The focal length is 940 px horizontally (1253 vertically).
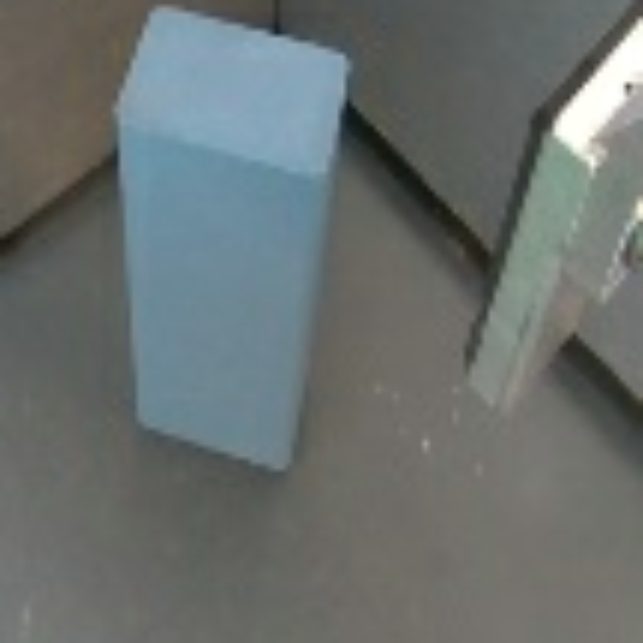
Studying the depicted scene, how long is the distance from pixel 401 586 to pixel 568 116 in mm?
184

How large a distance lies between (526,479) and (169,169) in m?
0.142

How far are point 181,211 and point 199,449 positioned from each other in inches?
3.24

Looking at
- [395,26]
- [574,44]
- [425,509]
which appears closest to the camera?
[425,509]

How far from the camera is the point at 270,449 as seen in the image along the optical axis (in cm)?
28.0

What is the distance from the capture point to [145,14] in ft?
1.087

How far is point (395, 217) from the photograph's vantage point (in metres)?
0.339

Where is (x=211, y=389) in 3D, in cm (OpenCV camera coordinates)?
(-3.2, 1.5, 26.6)

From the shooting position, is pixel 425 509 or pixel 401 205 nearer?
pixel 425 509

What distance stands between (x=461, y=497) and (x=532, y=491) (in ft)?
0.073

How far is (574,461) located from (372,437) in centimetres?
6.3

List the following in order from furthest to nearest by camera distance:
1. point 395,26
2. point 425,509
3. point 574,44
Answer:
point 395,26
point 574,44
point 425,509

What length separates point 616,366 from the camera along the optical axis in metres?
0.302

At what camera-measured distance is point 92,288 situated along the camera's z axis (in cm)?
31.0

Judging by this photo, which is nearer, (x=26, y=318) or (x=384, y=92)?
(x=26, y=318)

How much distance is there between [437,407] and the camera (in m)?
0.304

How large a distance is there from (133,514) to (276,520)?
43 millimetres

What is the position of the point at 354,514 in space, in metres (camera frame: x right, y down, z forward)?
(0.009, 0.043, 0.283)

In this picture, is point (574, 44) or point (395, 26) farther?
point (395, 26)

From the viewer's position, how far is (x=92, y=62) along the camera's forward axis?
321 mm

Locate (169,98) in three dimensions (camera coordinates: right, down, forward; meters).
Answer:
(-0.035, -0.039, 0.212)

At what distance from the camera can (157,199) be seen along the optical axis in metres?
0.221

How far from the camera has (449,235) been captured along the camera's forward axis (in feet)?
1.105
